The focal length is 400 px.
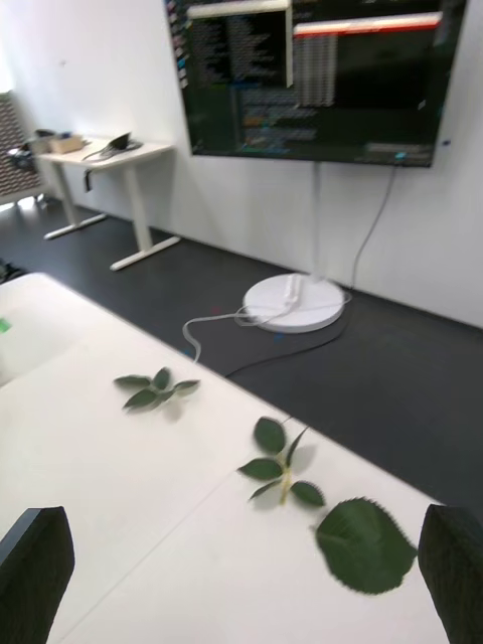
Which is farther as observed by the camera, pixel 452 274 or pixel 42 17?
pixel 42 17

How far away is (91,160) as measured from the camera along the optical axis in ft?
8.07

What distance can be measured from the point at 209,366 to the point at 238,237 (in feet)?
3.63

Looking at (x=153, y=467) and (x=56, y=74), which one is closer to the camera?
(x=153, y=467)

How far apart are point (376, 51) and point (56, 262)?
2.47 metres

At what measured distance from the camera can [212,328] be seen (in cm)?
208.5

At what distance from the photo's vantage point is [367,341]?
6.168 ft

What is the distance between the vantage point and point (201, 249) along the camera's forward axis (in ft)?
9.49

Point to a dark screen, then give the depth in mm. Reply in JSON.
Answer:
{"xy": [311, 75], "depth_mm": 1511}

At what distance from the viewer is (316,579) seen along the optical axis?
40.6cm

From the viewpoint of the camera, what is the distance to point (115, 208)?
353.9 cm

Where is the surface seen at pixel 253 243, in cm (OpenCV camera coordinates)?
(10.7, -52.2, 257.0)

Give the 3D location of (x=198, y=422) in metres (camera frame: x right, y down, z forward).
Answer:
(-0.057, 0.149, 0.599)

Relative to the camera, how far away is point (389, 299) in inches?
82.92

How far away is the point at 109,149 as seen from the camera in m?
2.61

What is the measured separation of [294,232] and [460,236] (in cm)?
88.3

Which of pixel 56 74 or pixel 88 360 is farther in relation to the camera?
pixel 56 74

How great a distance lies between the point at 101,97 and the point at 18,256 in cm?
136.5
